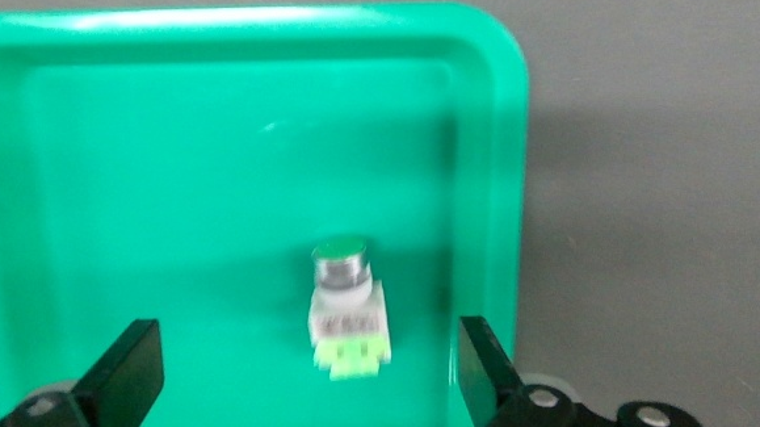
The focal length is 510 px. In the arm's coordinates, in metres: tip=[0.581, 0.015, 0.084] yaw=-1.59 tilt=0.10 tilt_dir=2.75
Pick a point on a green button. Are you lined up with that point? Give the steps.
Green button: at (347, 306)
Spot straight below the gripper: (328, 260)
Offset right in the image ~ 0.008 m
Offset up in the image ~ -0.022 m
Image right, in the arm's axes = (cos(yaw), sin(yaw)) = (cos(-1.59), sin(-1.59)) = (-0.019, -1.000)
Image up, in the arm's axes = (-sin(yaw), cos(yaw)) = (1.000, -0.019)
Move = offset right * image right + offset up * image up = 0.008 * (-0.019, -1.000) + (-0.022) * (1.000, -0.019) = (-0.022, -0.008) m
New position = tip + move = (0.581, 0.015) + (-0.022, -0.008) = (0.559, 0.007) m
Distance to move = sqrt((-0.022)**2 + (-0.008)**2) = 0.023 m
Lined up (within 0.02 m)? 0.023 >= 0.02, so no
